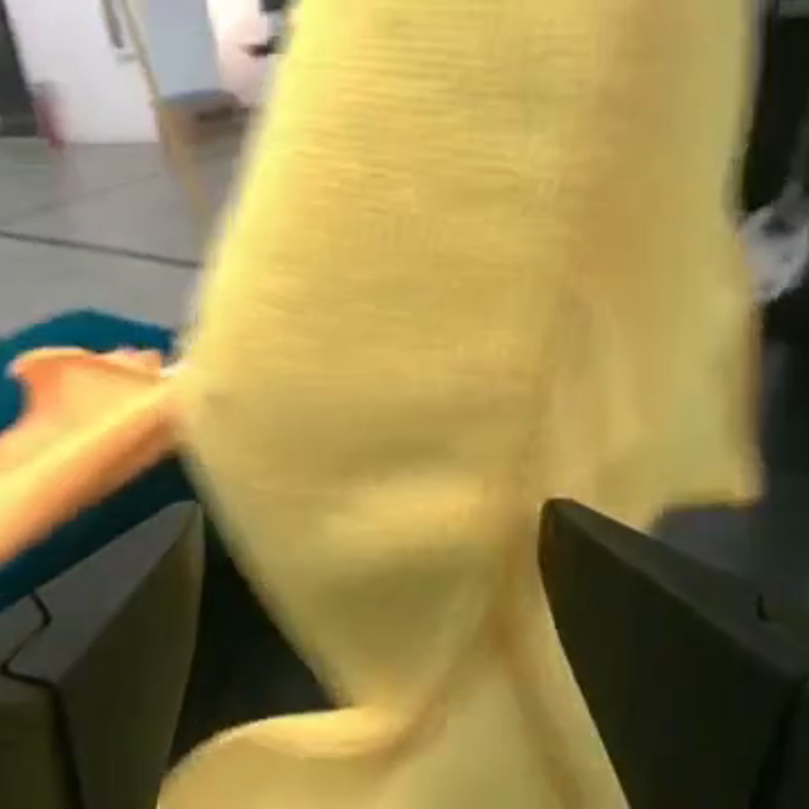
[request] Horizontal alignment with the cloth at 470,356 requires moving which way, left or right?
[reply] That's right.
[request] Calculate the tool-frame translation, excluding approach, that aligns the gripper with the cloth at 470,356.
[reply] Go 1.6 cm to the right and 2.4 cm up.
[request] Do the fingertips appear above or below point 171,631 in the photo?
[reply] In the photo, the fingertips are above point 171,631.
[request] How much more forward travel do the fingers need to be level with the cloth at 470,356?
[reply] 1.6 cm.
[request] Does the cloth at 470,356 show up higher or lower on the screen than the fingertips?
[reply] In the image, the cloth at 470,356 appears higher than the fingertips.
